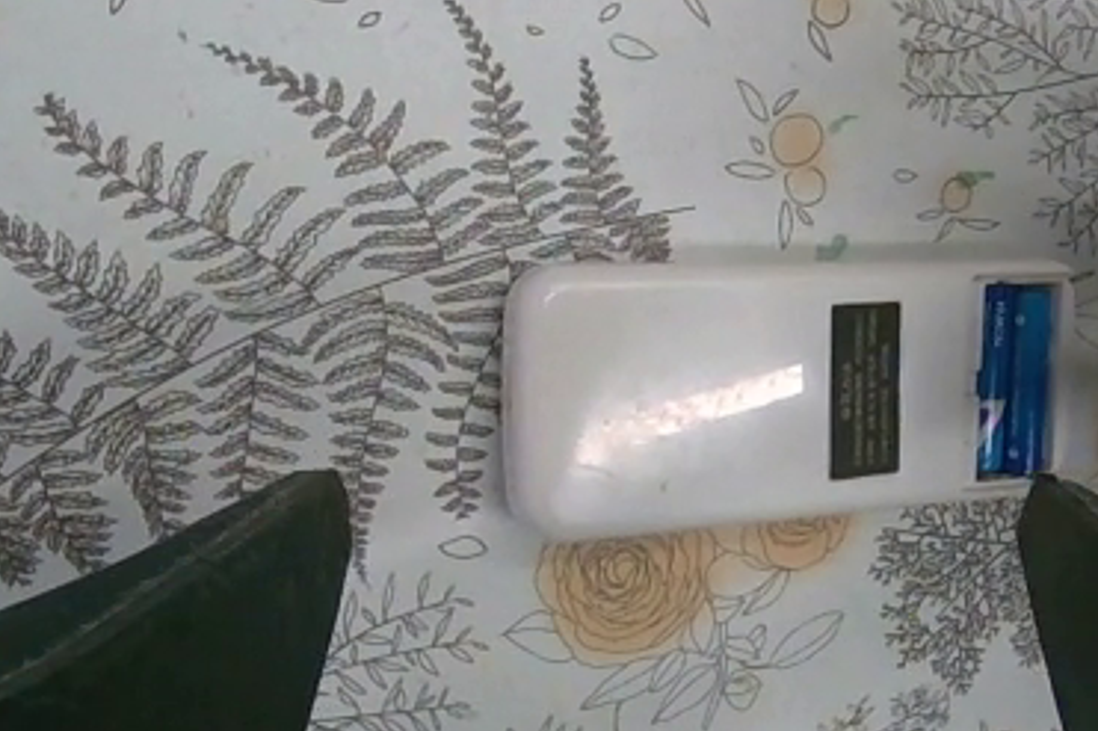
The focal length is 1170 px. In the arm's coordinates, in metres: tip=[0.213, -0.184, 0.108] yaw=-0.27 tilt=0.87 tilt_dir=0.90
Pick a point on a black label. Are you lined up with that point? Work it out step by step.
Black label: at (868, 329)
Spot straight below the gripper: (521, 424)
Offset right in the image ≈ 0.073 m
Offset up in the image ≈ 0.016 m
Image right, in the arm's axes = (cos(yaw), sin(yaw)) = (cos(-0.27), sin(-0.27)) = (0.964, -0.267)
Image up, in the arm's axes = (-sin(yaw), cos(yaw)) = (0.267, 0.964)
Move = offset right * image right + offset up * image up = 0.073 * (0.964, -0.267) + 0.016 * (0.267, 0.964) = (0.075, -0.004) m
Goal = tip + move = (0.213, -0.184) + (0.075, -0.004) = (0.288, -0.188) m
Length of the move = sqrt(0.075^2 + (-0.004)^2) = 0.075 m
Lined up (within 0.02 m)? 0.075 >= 0.02, so no
